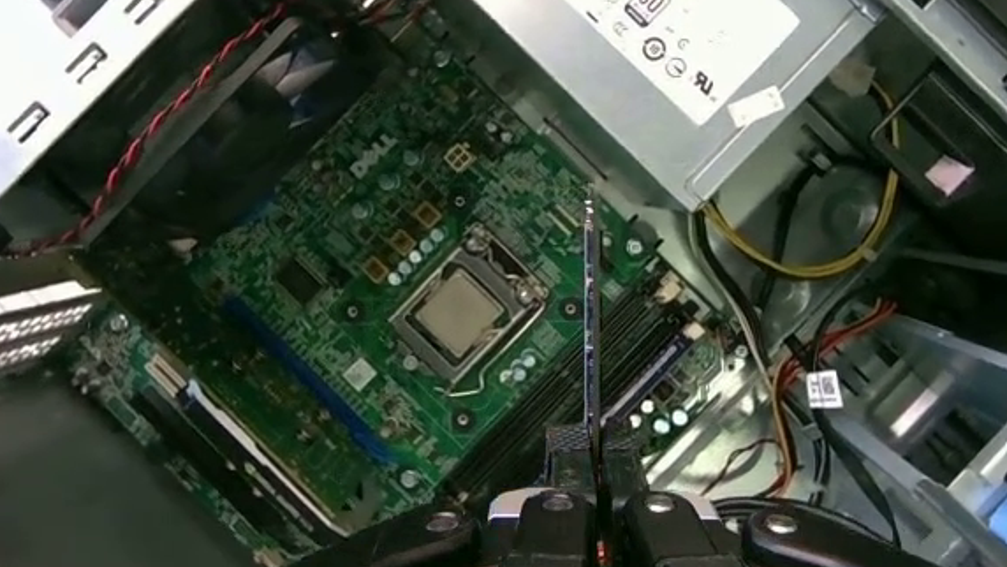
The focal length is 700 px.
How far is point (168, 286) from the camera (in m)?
0.303
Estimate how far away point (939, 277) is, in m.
0.299
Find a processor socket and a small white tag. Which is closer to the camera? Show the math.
Processor socket: pixel (481, 298), depth ~ 33.4 cm
Small white tag: pixel (759, 104), depth ~ 19.9 cm
Comparison: 19.9 < 33.4
Closer: small white tag
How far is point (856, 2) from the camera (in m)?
0.200
